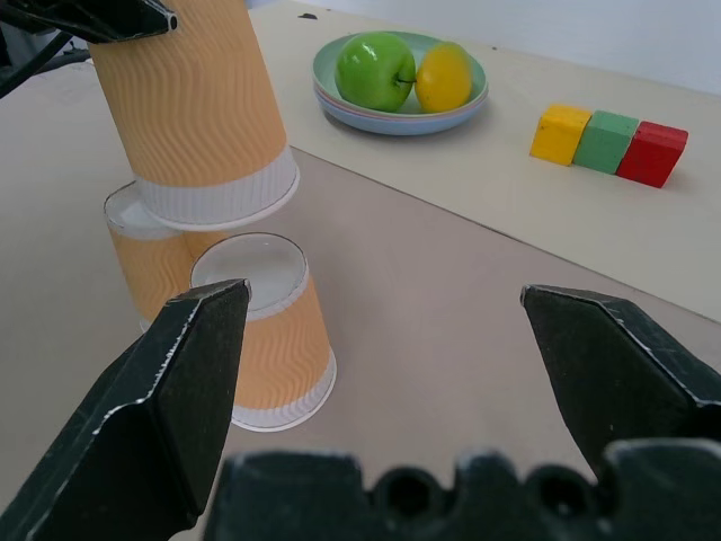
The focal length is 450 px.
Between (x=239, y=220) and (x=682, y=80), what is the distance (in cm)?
63.8

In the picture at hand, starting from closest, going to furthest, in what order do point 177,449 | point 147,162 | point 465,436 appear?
point 177,449
point 147,162
point 465,436

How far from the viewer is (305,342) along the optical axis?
0.683ft

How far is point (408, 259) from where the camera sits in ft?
1.104

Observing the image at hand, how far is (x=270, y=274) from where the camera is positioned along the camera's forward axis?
0.197 metres

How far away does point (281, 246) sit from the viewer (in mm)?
208

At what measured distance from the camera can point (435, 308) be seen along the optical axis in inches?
11.92

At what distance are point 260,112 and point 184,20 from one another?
0.150 ft

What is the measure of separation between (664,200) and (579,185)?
73 millimetres

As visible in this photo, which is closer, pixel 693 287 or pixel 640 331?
pixel 640 331

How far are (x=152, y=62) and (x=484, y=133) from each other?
0.400m

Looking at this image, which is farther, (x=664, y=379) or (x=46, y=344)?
(x=46, y=344)

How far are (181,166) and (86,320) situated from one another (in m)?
0.176

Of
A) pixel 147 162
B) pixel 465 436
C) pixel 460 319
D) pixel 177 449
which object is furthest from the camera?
pixel 460 319

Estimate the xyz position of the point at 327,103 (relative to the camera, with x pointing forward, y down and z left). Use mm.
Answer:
(464, -172, 27)

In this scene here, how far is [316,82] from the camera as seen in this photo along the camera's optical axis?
1.561 ft

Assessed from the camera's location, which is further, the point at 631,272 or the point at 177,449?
the point at 631,272

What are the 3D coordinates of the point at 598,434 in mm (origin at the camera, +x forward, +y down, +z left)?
(76, 29, -42)

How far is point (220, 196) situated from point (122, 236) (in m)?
0.077

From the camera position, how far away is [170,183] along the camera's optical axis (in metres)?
0.180

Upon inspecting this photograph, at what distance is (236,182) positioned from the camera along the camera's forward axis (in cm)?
18.2

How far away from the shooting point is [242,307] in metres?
0.102

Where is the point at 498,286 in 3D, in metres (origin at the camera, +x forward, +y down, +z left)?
(0.318, 0.013, -0.104)
